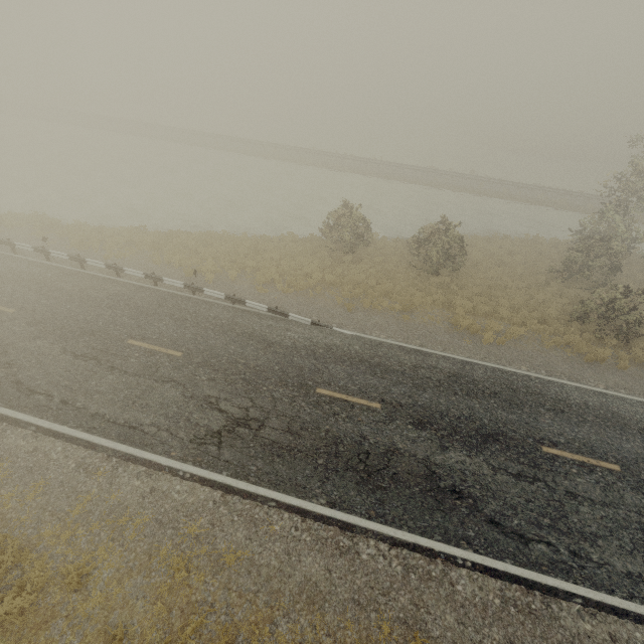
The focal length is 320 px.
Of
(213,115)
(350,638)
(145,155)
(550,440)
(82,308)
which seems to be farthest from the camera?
(213,115)

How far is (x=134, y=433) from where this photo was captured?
31.0 ft

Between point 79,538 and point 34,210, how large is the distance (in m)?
23.8

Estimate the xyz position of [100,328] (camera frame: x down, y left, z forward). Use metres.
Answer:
(0.26, 8.67, 12.58)

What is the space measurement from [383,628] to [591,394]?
11204 mm

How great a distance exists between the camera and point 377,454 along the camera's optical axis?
9.54 m

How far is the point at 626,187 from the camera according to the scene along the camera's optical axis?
58.7ft

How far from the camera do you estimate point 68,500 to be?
809 cm

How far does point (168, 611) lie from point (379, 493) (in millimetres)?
5336

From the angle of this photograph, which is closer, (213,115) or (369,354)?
(369,354)

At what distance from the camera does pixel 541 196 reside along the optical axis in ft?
110

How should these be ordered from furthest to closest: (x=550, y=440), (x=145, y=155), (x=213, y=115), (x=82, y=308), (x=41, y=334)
(x=213, y=115) > (x=145, y=155) > (x=82, y=308) > (x=41, y=334) > (x=550, y=440)

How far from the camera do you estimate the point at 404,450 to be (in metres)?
9.70

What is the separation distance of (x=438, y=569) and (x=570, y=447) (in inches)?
240

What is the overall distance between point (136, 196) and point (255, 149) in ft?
60.5

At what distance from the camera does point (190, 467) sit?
884cm

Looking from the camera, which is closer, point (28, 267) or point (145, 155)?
point (28, 267)

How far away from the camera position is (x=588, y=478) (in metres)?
9.52

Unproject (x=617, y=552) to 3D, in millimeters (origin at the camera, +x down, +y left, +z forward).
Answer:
(5794, -7409, 8078)

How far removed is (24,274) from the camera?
1502cm

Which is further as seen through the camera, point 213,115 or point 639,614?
point 213,115
